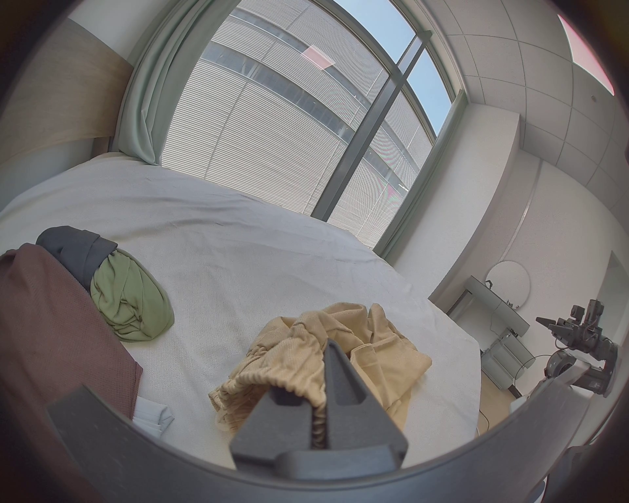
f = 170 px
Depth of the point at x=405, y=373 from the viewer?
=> Maybe 0.247m.
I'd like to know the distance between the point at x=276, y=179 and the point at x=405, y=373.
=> Somewhere around 1.312m.
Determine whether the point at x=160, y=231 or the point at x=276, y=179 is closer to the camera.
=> Should be the point at x=160, y=231.
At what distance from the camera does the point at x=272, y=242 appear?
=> Roughly 0.573m.
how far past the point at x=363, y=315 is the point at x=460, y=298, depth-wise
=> Something like 1.541m.
